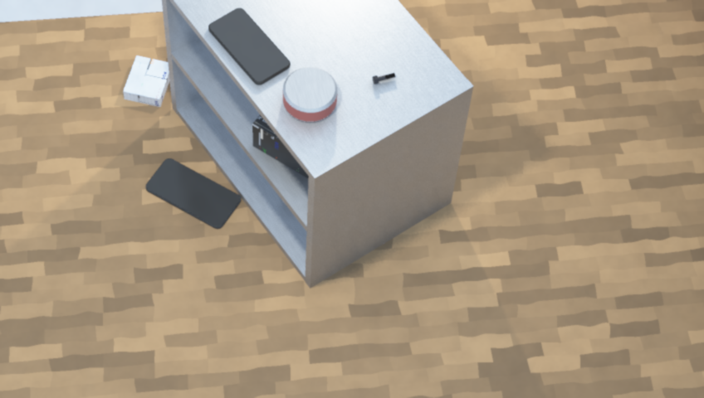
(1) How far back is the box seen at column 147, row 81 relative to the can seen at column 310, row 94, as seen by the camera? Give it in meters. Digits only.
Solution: 0.46
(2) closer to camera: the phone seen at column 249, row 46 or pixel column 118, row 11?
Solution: phone seen at column 249, row 46
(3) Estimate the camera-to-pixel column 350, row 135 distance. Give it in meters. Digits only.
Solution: 2.48
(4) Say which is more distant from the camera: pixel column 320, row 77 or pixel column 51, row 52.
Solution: pixel column 51, row 52
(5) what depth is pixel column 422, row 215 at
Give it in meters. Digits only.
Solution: 2.81
